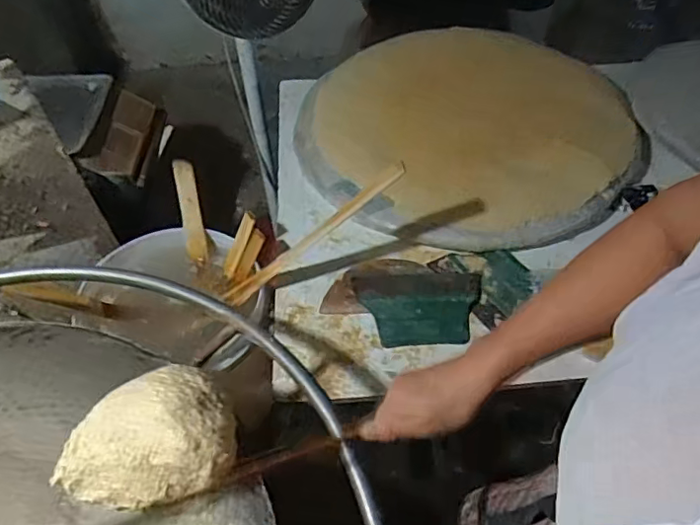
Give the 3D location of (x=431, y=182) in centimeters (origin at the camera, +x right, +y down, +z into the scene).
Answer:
(14.7, -14.3, 97.4)

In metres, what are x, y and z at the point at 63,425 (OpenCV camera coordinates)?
(-0.279, 0.160, 0.561)

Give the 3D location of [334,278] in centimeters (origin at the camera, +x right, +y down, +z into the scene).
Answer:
(-2.4, 2.6, 89.9)

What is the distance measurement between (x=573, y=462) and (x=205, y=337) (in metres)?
0.68

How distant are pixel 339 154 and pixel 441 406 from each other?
0.63 m

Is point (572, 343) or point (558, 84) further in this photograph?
point (558, 84)

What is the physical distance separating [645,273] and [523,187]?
621mm

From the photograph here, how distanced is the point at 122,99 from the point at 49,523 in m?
1.24

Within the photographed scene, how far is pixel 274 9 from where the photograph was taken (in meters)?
1.08

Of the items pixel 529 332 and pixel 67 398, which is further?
pixel 67 398

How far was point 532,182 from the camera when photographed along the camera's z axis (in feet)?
3.35

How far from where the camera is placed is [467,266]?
2.970ft

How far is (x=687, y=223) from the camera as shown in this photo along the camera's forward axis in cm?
40.5

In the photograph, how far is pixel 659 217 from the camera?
421 millimetres

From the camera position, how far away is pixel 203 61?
8.466 feet

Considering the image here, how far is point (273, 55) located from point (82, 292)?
194.9 centimetres

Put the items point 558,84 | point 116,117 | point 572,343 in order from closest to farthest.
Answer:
point 572,343, point 558,84, point 116,117

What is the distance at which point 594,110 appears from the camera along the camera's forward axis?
1164 millimetres

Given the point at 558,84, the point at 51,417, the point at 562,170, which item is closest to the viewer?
the point at 51,417

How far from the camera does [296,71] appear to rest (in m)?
2.70

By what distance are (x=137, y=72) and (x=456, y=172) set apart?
206.0cm

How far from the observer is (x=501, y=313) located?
0.85 m

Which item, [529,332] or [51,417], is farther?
[51,417]
